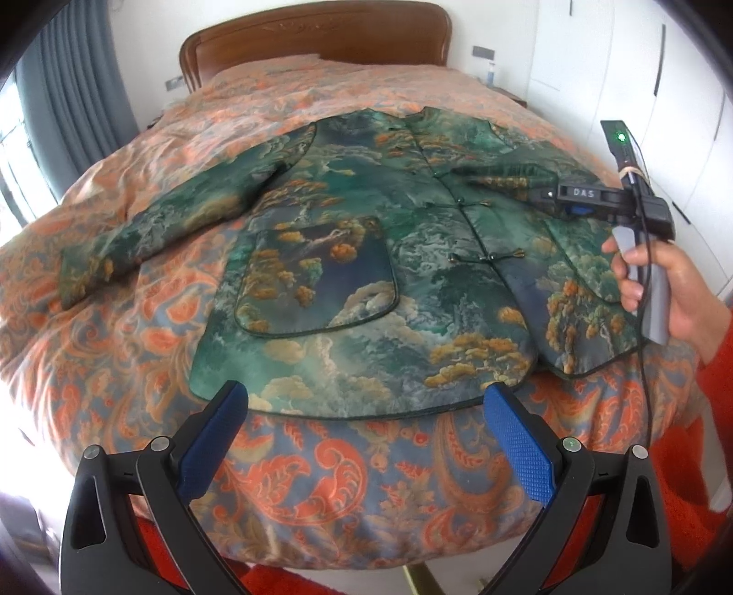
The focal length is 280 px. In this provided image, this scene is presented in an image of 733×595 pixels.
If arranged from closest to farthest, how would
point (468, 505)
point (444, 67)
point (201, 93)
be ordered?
1. point (468, 505)
2. point (201, 93)
3. point (444, 67)

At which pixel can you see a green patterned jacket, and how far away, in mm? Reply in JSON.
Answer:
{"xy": [366, 247], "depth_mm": 264}

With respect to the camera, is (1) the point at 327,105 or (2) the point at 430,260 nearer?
(2) the point at 430,260

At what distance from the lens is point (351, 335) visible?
204mm

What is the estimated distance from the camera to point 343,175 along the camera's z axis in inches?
13.92

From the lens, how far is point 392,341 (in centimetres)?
20.0

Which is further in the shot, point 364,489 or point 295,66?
point 295,66

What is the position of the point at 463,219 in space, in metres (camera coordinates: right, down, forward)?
(0.115, -0.093, 0.302)

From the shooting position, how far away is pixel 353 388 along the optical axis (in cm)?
18.1

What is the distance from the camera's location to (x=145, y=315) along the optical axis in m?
0.251

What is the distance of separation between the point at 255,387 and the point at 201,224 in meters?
0.267

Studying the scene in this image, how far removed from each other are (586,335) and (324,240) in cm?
26.8

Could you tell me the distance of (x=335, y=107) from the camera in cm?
61.2

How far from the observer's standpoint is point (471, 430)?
18.2 centimetres

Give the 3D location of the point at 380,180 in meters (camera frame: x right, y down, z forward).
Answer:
(0.021, -0.156, 0.343)

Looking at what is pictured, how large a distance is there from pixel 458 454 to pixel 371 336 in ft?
0.368

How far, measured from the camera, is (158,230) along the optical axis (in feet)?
1.014

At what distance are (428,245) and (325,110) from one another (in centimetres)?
57.0

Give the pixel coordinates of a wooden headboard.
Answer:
(316,41)
